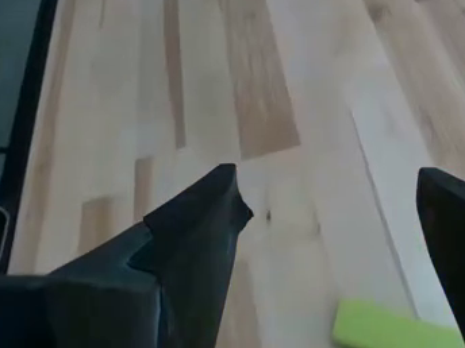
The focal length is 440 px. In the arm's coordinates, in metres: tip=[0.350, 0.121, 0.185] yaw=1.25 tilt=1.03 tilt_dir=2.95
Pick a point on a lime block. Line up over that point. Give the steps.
Lime block: pixel (381, 327)
Where the gripper would land: (376, 326)
Error right in the picture ≈ 0.003 m
Error up in the picture ≈ -0.001 m
Picture right, in the arm's axes = (cos(yaw), sin(yaw)) = (cos(1.25), sin(1.25)) = (0.315, 0.949)
Picture up, in the arm's axes = (-sin(yaw), cos(yaw)) = (-0.949, 0.315)
Move = error right × picture right + error up × picture up = 0.003 × (0.315, 0.949) + (-0.001) × (-0.949, 0.315) = (0.002, 0.003) m
New position = tip + move = (0.350, 0.121) + (0.002, 0.003) = (0.352, 0.124) m
Distance to move = √(0.002² + 0.003²) = 0.004 m
Already lined up (within 0.02 m)? 0.004 < 0.02, so yes
